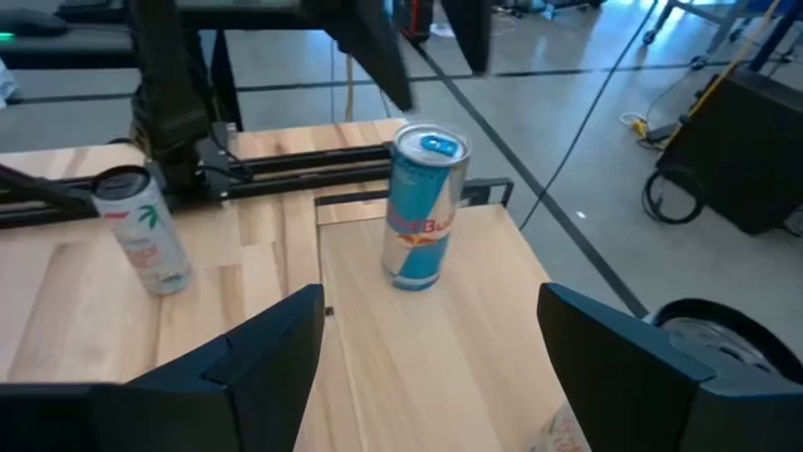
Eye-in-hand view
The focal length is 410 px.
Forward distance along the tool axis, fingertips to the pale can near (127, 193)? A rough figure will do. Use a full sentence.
The gripper's remaining advance to be level with the pale can near (127, 193) is 28 cm.
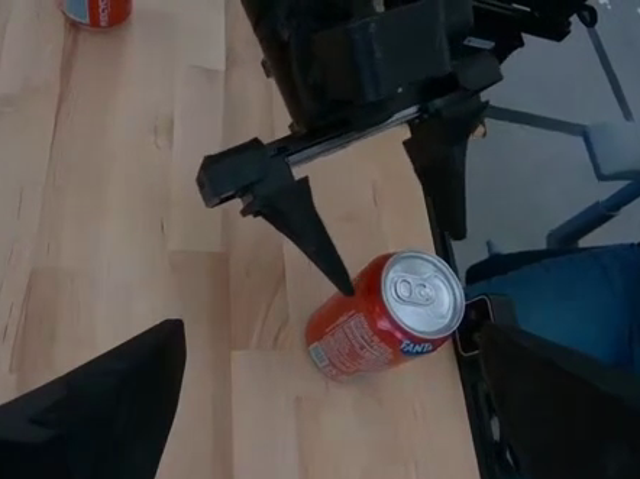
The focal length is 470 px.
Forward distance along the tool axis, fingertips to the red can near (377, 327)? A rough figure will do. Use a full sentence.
The gripper's remaining advance to be level with the red can near (377, 327) is 14 cm.
